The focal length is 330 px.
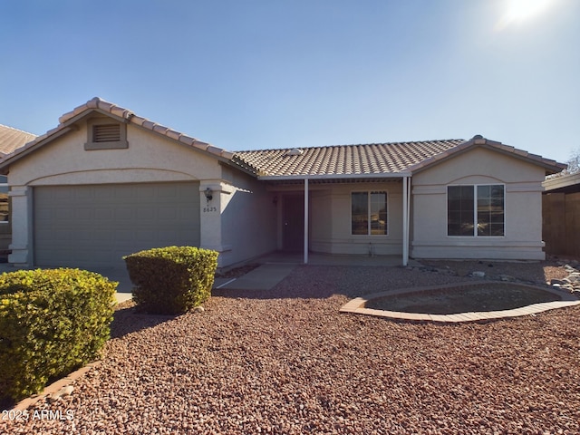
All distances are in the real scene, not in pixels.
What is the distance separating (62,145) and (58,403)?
9.67m

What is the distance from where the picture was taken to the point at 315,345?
439 centimetres

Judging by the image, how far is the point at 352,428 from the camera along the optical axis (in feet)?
9.02

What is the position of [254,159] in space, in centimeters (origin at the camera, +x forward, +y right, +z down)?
(1513, -162, -261)

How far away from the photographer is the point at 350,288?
7645mm

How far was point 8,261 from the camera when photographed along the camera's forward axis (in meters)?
10.9

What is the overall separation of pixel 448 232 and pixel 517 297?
502 cm

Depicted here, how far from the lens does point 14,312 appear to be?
307 centimetres

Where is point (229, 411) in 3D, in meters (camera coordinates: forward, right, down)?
(2.98, -0.54, 1.74)

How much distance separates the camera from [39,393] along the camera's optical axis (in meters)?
3.22

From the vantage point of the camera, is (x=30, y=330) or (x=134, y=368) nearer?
(x=30, y=330)

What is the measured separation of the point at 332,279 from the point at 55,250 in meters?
8.85

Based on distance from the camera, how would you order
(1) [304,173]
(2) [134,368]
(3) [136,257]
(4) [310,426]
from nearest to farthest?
(4) [310,426]
(2) [134,368]
(3) [136,257]
(1) [304,173]

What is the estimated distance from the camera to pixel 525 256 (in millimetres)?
11289

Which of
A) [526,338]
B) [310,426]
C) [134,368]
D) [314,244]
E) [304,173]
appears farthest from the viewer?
[314,244]

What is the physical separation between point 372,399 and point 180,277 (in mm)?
3661

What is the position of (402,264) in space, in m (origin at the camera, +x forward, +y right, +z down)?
(10.91, 3.69, 1.53)

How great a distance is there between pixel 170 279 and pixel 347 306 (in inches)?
124

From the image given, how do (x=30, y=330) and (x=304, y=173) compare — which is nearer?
(x=30, y=330)

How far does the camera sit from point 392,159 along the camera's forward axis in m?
13.7

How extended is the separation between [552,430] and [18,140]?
20.6 metres

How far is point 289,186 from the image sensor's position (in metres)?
14.1

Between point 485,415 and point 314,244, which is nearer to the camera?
point 485,415
